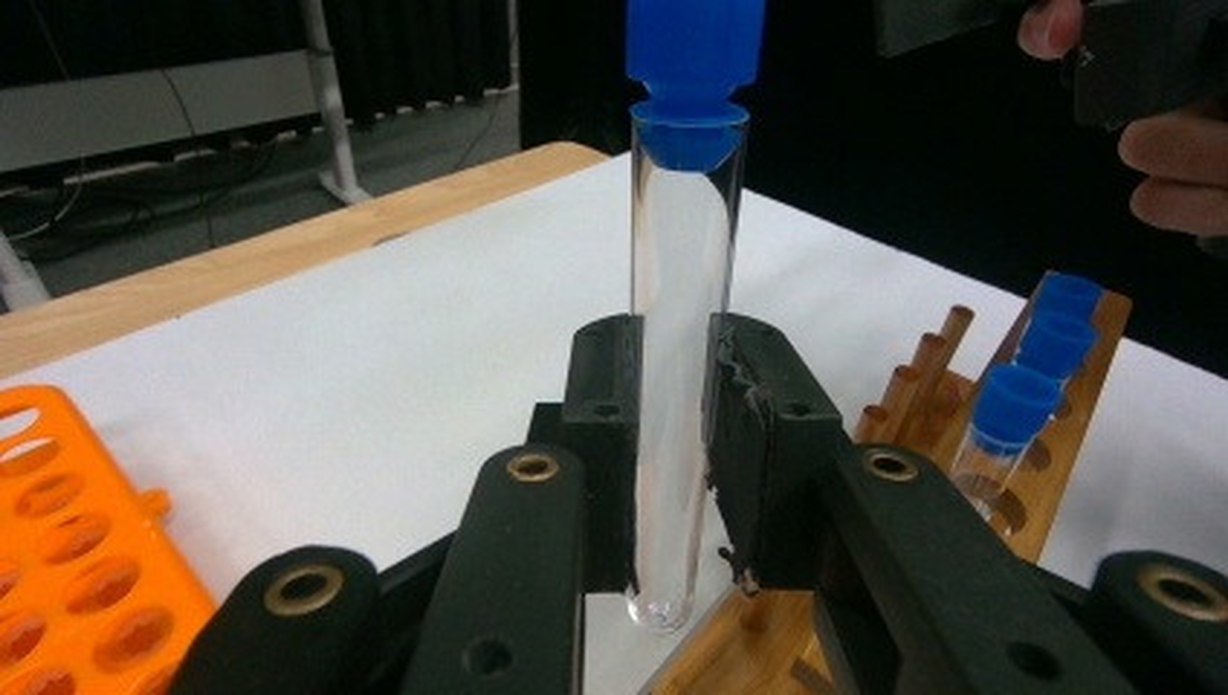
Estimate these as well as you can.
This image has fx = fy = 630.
The length of the blue cap located at (1020, 395) is about 22 millimetres.
From the camera's viewpoint, the closer of the test tube located at (684, 149) and the blue cap located at (1020, 395) is the test tube.
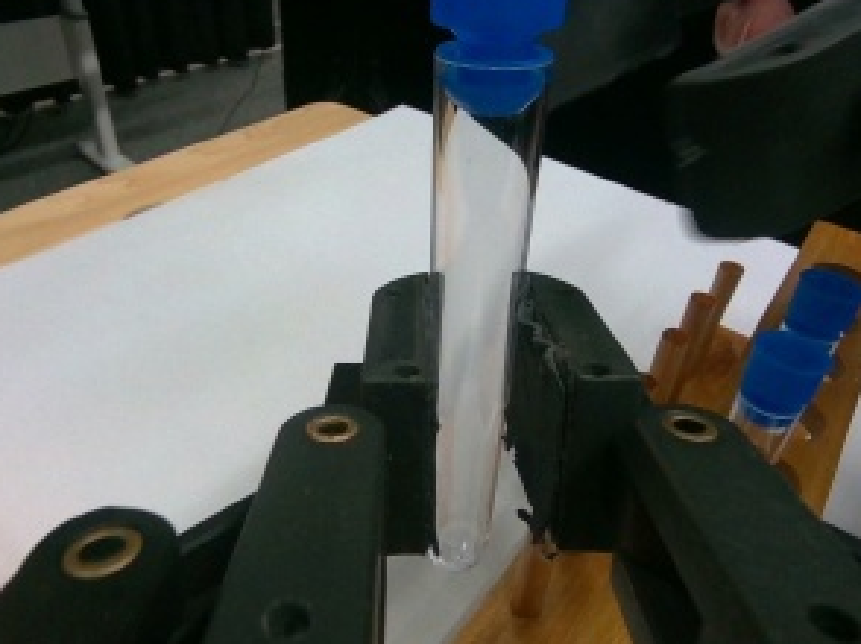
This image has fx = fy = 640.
From the camera's viewpoint, the closer of the test tube located at (487, 92) and the blue cap located at (789, 358) is the test tube.
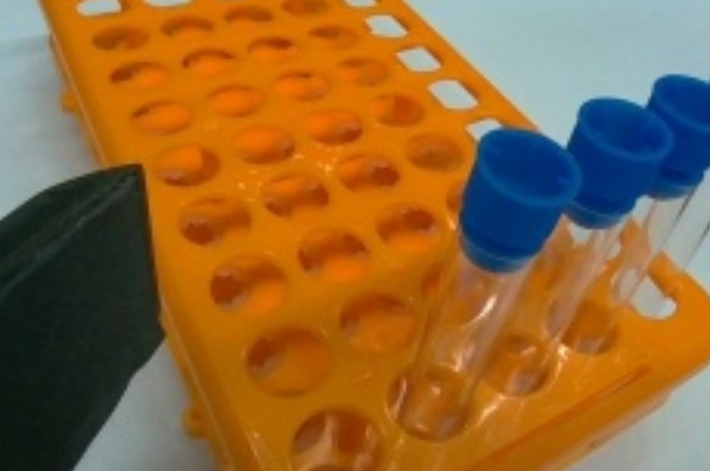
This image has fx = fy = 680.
From the camera's viewpoint, the closer of the blue-capped test tube located at (522, 184) and the orange rack is the blue-capped test tube.
